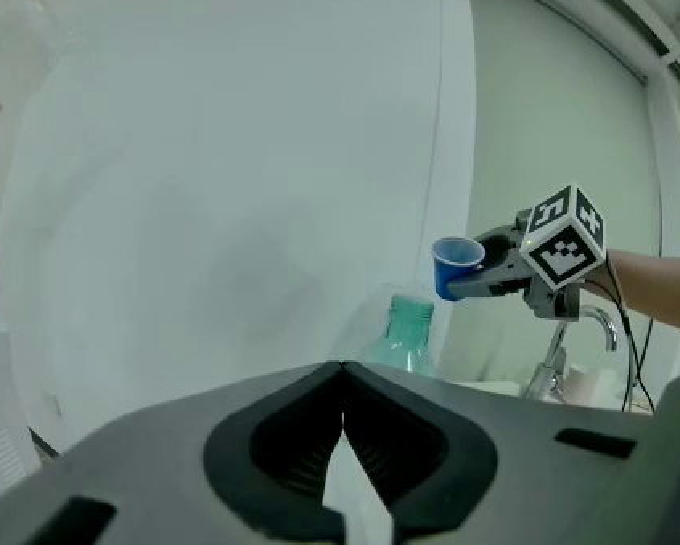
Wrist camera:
The distance between the camera and pixel (249, 163) comes out to 0.437 m.
From the lens, pixel (455, 200) is about 0.458 m away.
The distance from the camera to pixel (177, 151) is 0.428 m.
The distance between the camera and pixel (176, 126) comes out to 0.422 m.
Pixel (254, 92) appears at a camera distance of 0.422 m.
distance from pixel (249, 163) to pixel (177, 151) is roughly 0.177 m
From the lens, pixel (412, 163) is about 0.448 m away.
Pixel (412, 163) and pixel (455, 200) are 0.118 m apart.
